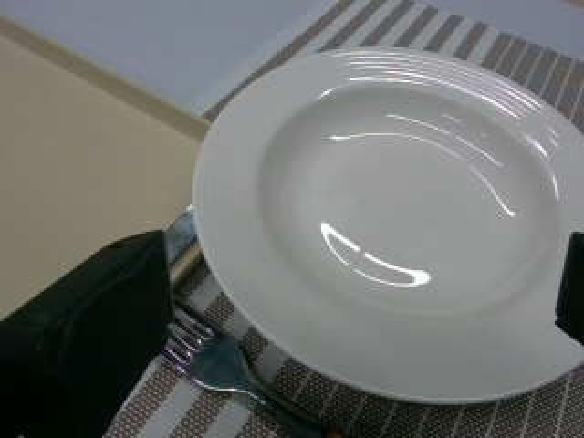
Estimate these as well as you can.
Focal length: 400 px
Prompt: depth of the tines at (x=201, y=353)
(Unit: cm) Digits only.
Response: 17.6

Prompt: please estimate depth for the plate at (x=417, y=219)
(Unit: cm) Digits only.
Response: 21.0

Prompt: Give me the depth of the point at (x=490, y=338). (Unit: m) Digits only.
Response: 0.150

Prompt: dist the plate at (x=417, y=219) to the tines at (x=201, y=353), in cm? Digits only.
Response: 12.6

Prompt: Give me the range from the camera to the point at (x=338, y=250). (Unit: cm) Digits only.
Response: 20.2

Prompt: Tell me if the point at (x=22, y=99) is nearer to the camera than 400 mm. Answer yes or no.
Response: yes

